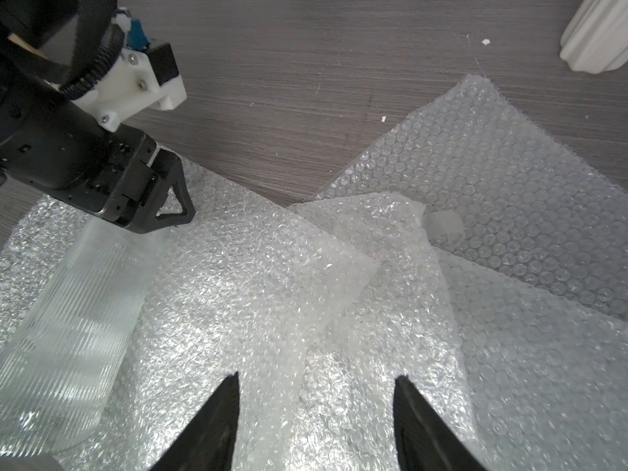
Is the gap between the camera and pixel (x=503, y=240) smaller than 10 centimeters? -> no
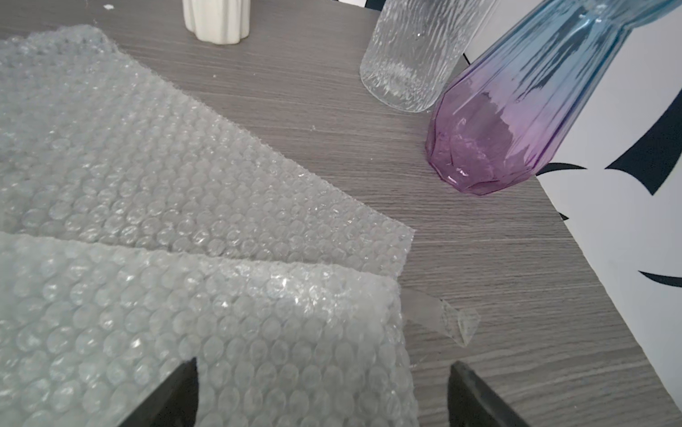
Is the gap between the camera and pixel (x=141, y=95) smaller than 30 centimeters? -> yes
